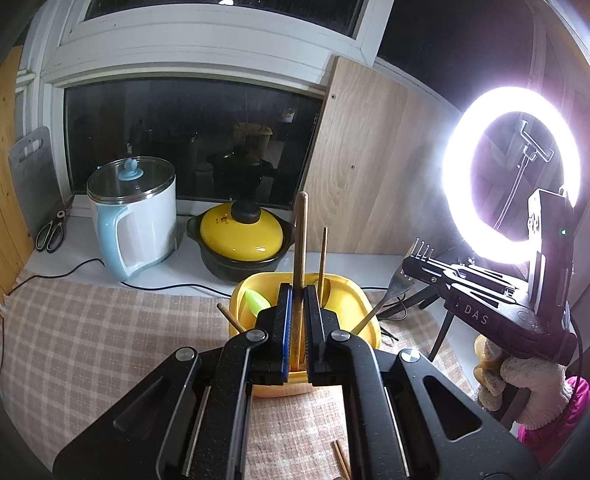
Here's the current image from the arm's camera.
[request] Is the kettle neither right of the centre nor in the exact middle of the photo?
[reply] yes
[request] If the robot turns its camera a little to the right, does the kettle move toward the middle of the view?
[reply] no
